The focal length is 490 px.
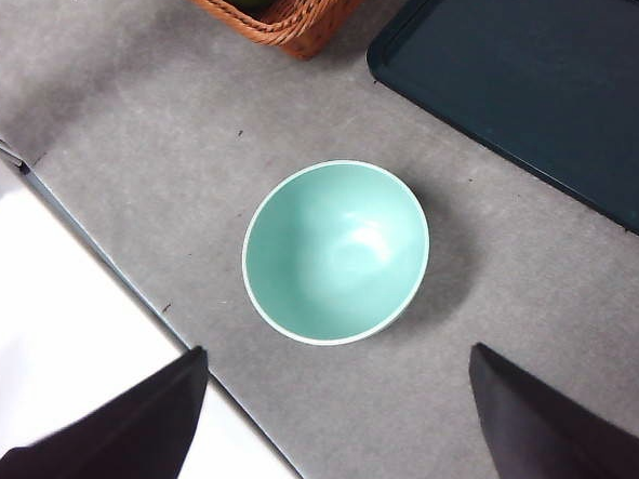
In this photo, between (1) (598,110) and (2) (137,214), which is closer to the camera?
(1) (598,110)

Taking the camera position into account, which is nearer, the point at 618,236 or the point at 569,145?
the point at 618,236

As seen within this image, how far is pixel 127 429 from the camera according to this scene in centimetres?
8.5

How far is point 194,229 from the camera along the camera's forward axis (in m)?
0.401

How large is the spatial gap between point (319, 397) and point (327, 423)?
0.017 meters

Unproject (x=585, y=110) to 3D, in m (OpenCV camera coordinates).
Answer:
(0.186, -0.090, 0.336)

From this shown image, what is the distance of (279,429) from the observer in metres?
0.326

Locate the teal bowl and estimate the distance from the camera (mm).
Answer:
(336, 253), 350 mm

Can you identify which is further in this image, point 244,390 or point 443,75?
point 443,75

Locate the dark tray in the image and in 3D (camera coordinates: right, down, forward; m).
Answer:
[545,84], at (0.164, -0.113, 0.351)

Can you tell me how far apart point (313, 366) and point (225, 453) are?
82mm

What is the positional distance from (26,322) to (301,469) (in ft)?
0.872

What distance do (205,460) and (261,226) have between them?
16.3 cm

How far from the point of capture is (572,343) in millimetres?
291

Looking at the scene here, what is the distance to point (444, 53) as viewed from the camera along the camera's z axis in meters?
0.386

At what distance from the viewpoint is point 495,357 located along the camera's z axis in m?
0.110

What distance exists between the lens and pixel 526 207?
32.8 centimetres

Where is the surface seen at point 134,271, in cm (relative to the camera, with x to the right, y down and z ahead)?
(-15.0, 2.6, 40.4)

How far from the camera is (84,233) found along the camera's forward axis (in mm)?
438
